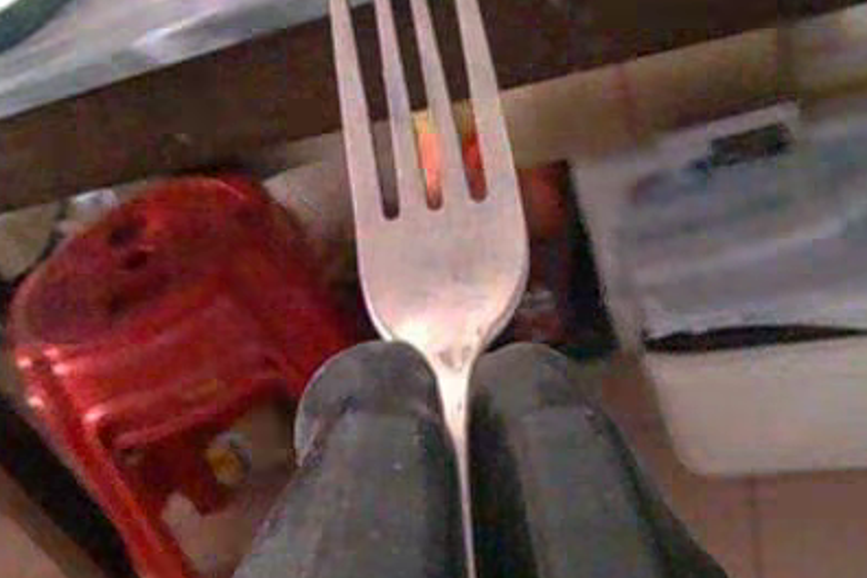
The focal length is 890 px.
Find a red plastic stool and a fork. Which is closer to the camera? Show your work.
Red plastic stool: at (204, 261), depth ~ 82.0 cm
Fork: at (441, 261), depth ~ 11.4 cm
Compare the depths: 11.4 < 82.0
Closer to the camera: fork
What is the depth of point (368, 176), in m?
0.13
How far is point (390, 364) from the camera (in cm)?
9.2
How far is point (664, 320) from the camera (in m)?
0.81
